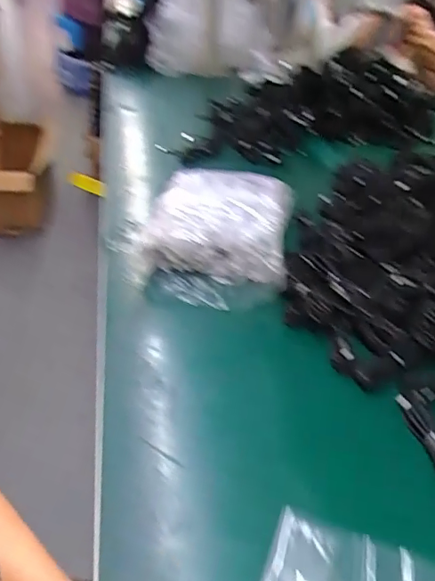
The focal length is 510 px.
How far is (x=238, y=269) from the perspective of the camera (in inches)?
26.43

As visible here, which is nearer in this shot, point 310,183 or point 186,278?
point 186,278

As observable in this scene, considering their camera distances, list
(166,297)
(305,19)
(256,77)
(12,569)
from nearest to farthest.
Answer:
(12,569), (166,297), (305,19), (256,77)

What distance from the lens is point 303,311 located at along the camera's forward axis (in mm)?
612

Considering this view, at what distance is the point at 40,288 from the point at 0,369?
1.299ft

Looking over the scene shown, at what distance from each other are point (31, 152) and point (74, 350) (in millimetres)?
839

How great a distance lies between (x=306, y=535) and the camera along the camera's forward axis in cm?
42.9

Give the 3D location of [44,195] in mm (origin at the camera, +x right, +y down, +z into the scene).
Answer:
(-534, -293, 1588)

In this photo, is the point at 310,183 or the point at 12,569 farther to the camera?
the point at 310,183

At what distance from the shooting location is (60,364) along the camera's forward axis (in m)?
2.022

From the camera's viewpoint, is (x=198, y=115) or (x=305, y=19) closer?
(x=305, y=19)

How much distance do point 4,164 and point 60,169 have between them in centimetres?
19.5

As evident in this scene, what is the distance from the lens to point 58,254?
6.053 ft

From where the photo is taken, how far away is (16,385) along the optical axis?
2.051 metres

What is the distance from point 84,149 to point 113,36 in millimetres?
552

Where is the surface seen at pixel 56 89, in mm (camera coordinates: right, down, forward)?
(-533, -664, 1706)

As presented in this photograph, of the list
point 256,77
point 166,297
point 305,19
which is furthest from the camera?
point 256,77

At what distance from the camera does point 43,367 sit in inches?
80.08

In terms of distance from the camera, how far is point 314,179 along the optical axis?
3.032 feet

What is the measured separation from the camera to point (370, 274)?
2.175 feet

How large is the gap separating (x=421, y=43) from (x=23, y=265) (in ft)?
5.015

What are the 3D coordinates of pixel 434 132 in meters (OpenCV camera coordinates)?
(0.458, -0.333, 1.069)

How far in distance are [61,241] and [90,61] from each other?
598 millimetres
